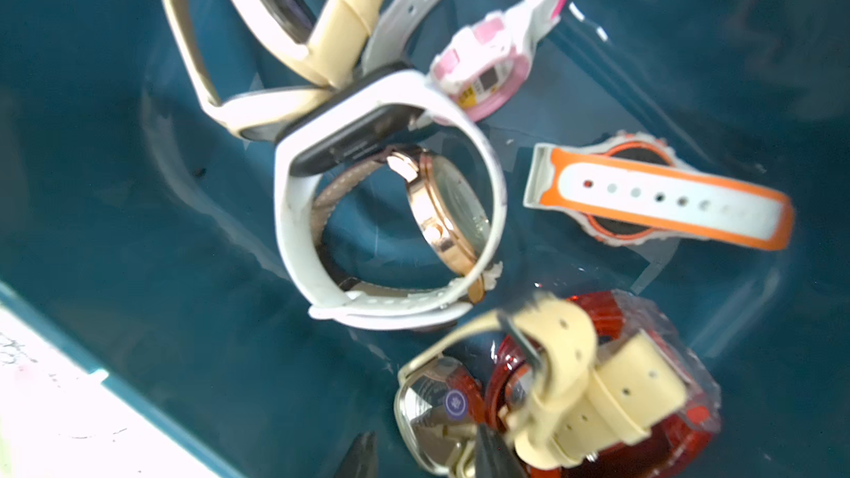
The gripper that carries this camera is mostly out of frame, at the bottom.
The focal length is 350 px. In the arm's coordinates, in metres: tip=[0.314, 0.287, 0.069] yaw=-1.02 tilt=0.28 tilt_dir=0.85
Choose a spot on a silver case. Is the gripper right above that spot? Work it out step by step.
Silver case: pixel (434, 418)
Going straight down, the gripper lands at: (431, 389)
Gap right in the image ≈ 0.001 m
Gap up in the image ≈ -0.009 m
Image right, in the arm's axes = (cos(yaw), sin(yaw)) = (cos(-1.02), sin(-1.02)) = (0.523, -0.852)
Image up, in the arm's axes = (-sin(yaw), cos(yaw)) = (0.852, 0.523)
Move = gap right × image right + gap up × image up = 0.001 × (0.523, -0.852) + (-0.009) × (0.852, 0.523) = (-0.007, -0.006) m
Goal = tip + move = (0.314, 0.287) + (-0.007, -0.006) = (0.307, 0.281) m
Length of the move = √((-0.007)² + (-0.006)²) = 0.009 m
Lined up (within 0.02 m)? 0.009 < 0.02, so yes
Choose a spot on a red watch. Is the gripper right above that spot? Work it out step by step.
Red watch: pixel (632, 466)
Going straight down, the gripper lands at: (431, 389)
Gap right in the image ≈ 0.071 m
Gap up in the image ≈ -0.024 m
Image right, in the arm's axes = (cos(yaw), sin(yaw)) = (cos(-1.02), sin(-1.02)) = (0.523, -0.852)
Image up, in the arm's axes = (-sin(yaw), cos(yaw)) = (0.852, 0.523)
Move = gap right × image right + gap up × image up = 0.071 × (0.523, -0.852) + (-0.024) × (0.852, 0.523) = (0.017, -0.073) m
Goal = tip + move = (0.314, 0.287) + (0.017, -0.073) = (0.331, 0.214) m
Length of the move = √(0.017² + (-0.073)²) = 0.075 m
Lined up (within 0.02 m)? 0.075 ≥ 0.02, so no
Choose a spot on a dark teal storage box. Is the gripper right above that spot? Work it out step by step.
Dark teal storage box: pixel (90, 271)
Going straight down, the gripper lands at: (431, 389)
Gap right in the image ≈ -0.097 m
Gap up in the image ≈ 0.043 m
Image right, in the arm's axes = (cos(yaw), sin(yaw)) = (cos(-1.02), sin(-1.02)) = (0.523, -0.852)
Image up, in the arm's axes = (-sin(yaw), cos(yaw)) = (0.852, 0.523)
Move = gap right × image right + gap up × image up = -0.097 × (0.523, -0.852) + 0.043 × (0.852, 0.523) = (-0.014, 0.105) m
Goal = tip + move = (0.314, 0.287) + (-0.014, 0.105) = (0.300, 0.392) m
Length of the move = √((-0.014)² + 0.105²) = 0.106 m
Lined up (within 0.02 m)? 0.106 ≥ 0.02, so no
